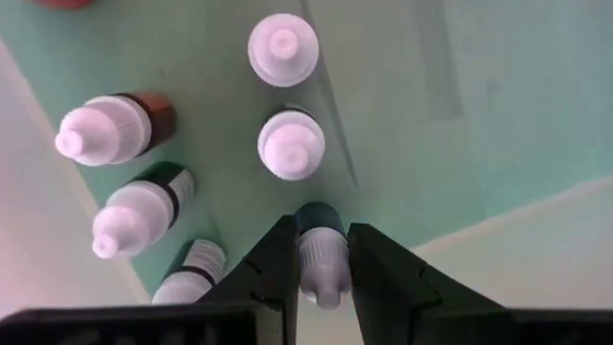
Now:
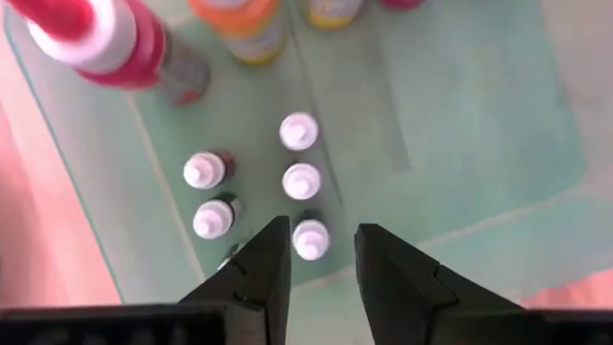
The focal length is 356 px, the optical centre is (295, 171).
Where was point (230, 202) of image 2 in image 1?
[168, 182]
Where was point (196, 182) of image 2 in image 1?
[85, 157]
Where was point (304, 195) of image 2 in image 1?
[297, 174]
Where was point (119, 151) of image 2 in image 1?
out of view
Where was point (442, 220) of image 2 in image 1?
[506, 190]
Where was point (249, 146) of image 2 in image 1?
[197, 81]
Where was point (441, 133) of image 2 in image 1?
[517, 50]
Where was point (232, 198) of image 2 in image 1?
[174, 173]
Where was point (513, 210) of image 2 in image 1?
[611, 171]
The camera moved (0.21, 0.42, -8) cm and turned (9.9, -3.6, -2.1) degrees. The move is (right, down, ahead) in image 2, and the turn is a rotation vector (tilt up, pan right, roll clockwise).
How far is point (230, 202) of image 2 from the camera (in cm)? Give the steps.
Same point in image 1: (168, 182)
Lens distortion: small
Corrected for the turn = (168, 182) rotated by (-9.9, 3.6, 2.1) degrees = (189, 239)
Disparity in x = 189 - 230 = -41 px
Pixels from centre = 189 - 295 = -106 px
Depth = (focal length * move right - pixels from centre * move ahead) / disparity = (356 * 0.21 - (-106) * (-8)) / (-41) = (74.76 - 848) / (-41) = -773.24 / (-41) = 18.9 cm
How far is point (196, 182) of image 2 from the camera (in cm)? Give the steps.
Same point in image 1: (85, 157)
Lens distortion: small
Corrected for the turn = (85, 157) rotated by (-9.9, 3.6, 2.1) degrees = (112, 211)
Disparity in x = 112 - 196 = -84 px
Pixels from centre = 112 - 295 = -183 px
Depth = (focal length * move right - pixels from centre * move ahead) / disparity = (356 * 0.21 - (-183) * (-8)) / (-84) = (74.76 - 1464) / (-84) = -1389.24 / (-84) = 16.5 cm
